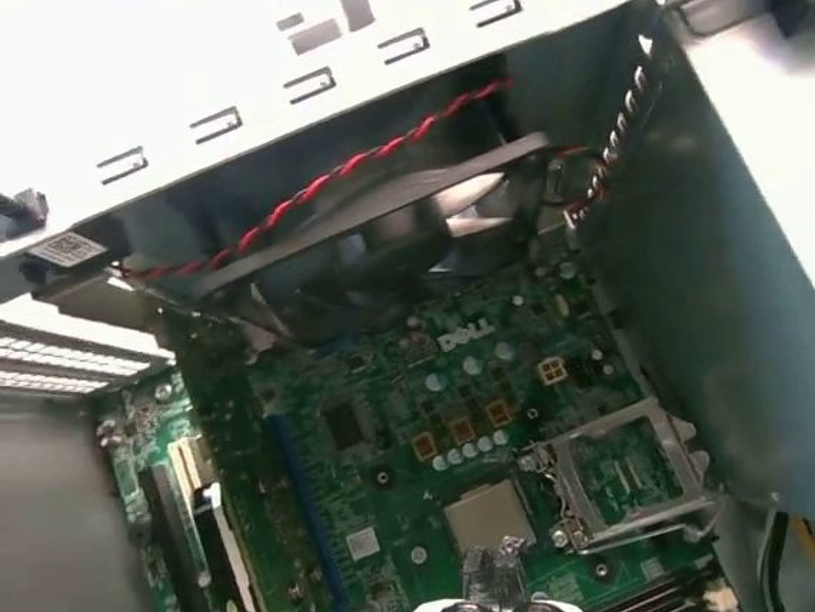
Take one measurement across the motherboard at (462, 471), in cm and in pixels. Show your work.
True size ≈ 25.3 cm
Edges: (131, 525), (693, 435)
Size in pixels = √((693 − 131)² + (525 − 435)²) = 569 px
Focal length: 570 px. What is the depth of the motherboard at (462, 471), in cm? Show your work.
Distance = focal length × true size / size in pixels = 570 × 25.3 / 569 = 25.3 cm
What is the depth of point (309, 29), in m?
0.124
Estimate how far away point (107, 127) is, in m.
0.123
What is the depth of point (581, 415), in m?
0.263
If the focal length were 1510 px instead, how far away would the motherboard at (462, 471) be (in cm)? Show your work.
Distance = focal length × true size / size in pixels = 1510 × 25.3 / 569 = 67.1 cm
